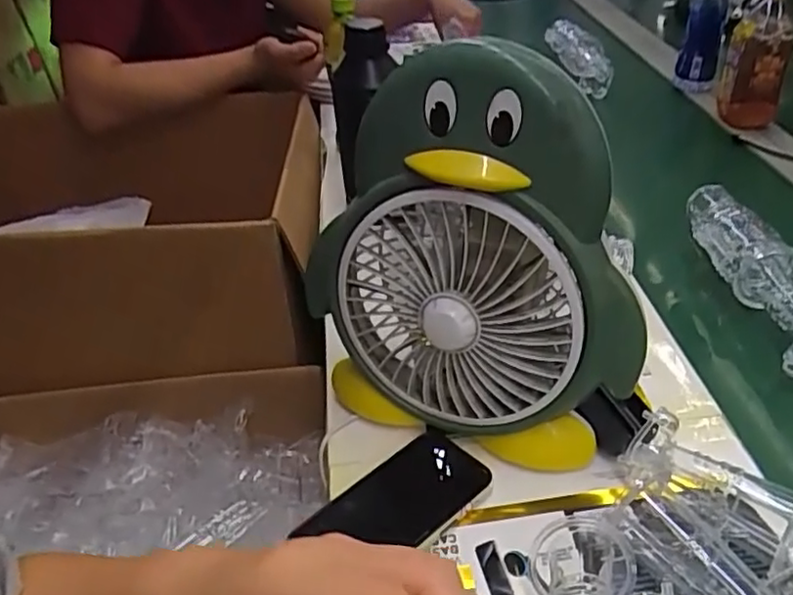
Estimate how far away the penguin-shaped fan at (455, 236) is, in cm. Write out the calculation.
Endpoints: (482, 36), (480, 437)
Actual size ≈ 28.8 cm
Size in pixels = √((482 − 480)² + (437 − 36)²) = 401 px
Focal length ≈ 660 px
Depth = focal length × actual size / size in pixels = 660 × 28.8 / 401 = 47.4 cm
